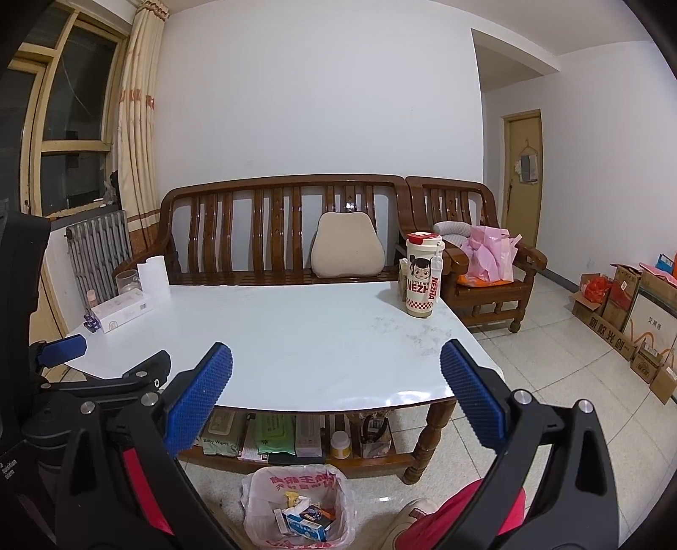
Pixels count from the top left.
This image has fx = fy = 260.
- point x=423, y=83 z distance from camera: 141.7 cm.
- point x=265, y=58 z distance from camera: 128.2 cm.
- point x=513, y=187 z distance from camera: 274.5 cm.
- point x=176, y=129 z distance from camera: 135.3 cm.
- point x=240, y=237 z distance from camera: 159.2 cm.
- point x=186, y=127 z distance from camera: 136.6 cm.
